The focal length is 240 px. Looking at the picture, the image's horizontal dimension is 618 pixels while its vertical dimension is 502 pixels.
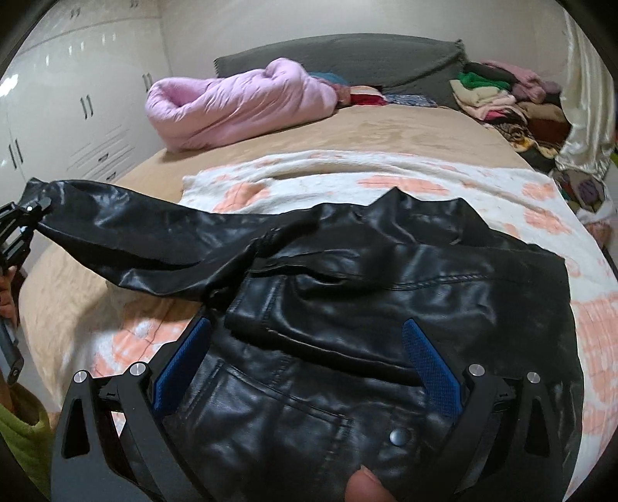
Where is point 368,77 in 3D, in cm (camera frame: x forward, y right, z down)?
(139.8, 46.5, -133.9)

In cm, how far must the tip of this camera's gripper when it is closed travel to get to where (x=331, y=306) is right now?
10.4

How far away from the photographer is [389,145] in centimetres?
63.2

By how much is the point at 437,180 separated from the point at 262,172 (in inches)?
14.87

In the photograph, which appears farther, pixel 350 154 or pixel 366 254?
pixel 350 154

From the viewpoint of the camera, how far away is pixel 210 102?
2.402ft

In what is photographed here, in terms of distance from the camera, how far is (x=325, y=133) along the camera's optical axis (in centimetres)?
79.0

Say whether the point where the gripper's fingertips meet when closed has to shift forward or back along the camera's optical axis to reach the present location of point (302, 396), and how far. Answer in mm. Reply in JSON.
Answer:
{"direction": "forward", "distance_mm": 42}

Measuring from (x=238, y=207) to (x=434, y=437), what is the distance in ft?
1.427

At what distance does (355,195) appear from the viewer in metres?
0.412

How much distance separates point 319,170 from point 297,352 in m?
0.397

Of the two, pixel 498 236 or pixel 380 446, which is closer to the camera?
pixel 380 446

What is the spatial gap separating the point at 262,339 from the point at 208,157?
79.7 cm

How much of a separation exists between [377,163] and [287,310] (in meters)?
0.402

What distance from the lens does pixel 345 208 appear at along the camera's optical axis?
0.351 metres

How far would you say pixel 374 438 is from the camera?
0.438ft

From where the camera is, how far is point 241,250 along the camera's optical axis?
292 millimetres

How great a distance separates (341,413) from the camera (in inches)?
6.11

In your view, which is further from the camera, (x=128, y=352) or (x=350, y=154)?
(x=350, y=154)

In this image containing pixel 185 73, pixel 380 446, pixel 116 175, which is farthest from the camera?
pixel 185 73

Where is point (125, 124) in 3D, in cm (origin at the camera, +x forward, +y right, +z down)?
(149.0, -172.2, -122.7)

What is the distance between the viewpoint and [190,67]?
170.5 centimetres

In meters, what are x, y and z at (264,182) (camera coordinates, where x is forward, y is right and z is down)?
(0.473, -0.090, -0.148)

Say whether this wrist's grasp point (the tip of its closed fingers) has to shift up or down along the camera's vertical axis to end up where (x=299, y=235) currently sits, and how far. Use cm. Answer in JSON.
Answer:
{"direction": "up", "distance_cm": 6.1}

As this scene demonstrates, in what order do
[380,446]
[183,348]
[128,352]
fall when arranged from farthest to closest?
[128,352] → [380,446] → [183,348]

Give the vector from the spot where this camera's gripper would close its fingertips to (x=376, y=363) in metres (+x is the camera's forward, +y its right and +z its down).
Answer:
(0.046, 0.056, 0.054)

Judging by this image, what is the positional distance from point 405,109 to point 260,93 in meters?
0.877
